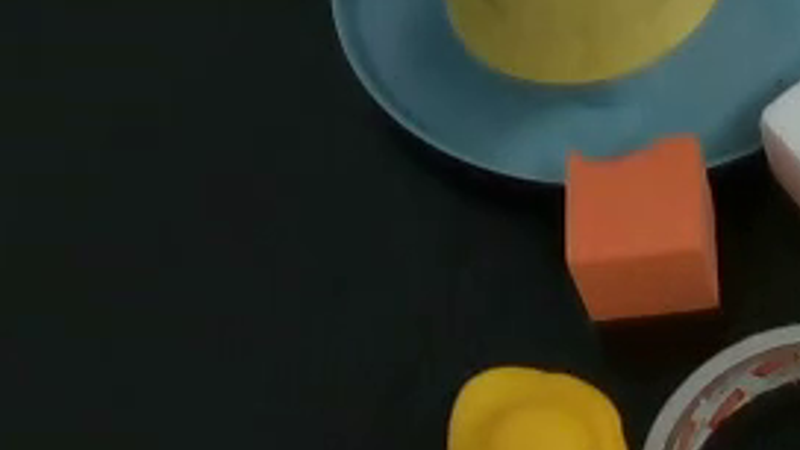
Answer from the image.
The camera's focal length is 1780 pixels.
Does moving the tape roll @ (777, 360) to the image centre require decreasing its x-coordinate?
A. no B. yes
B.
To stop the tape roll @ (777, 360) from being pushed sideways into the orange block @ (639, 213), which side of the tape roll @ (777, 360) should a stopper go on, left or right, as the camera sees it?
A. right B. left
B.
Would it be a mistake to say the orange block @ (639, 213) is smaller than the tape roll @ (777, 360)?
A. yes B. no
B.
